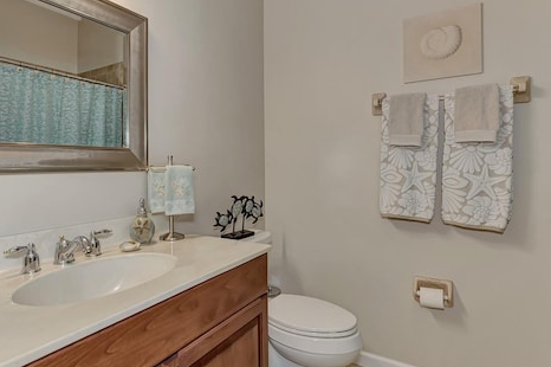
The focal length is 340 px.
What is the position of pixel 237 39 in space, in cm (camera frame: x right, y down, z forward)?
(-24, -87, 199)

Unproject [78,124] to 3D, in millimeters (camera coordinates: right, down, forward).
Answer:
(-715, -212, 1141)

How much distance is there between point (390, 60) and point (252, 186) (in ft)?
3.53

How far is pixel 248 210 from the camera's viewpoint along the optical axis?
2.10m

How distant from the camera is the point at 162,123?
1.47 m

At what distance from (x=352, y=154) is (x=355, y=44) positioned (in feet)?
2.11

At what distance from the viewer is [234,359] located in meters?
1.12

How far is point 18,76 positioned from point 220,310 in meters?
0.97

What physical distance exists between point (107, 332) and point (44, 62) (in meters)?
0.91

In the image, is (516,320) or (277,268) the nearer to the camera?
(516,320)

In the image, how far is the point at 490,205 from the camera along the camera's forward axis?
5.49 feet

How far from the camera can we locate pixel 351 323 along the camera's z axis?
1.55 metres

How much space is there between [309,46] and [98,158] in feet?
4.88

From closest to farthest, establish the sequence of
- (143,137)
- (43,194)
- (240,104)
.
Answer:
(43,194), (143,137), (240,104)

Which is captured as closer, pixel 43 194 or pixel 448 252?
pixel 43 194

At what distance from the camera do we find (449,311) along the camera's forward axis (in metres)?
1.87

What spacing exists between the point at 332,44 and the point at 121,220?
158cm

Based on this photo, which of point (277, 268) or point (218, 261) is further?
point (277, 268)

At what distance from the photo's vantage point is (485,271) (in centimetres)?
179

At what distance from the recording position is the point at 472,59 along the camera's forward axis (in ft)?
5.69

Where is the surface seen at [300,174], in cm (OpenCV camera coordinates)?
(15, -6, 220)

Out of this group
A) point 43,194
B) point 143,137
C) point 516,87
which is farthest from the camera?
point 516,87

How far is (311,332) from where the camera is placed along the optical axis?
149cm
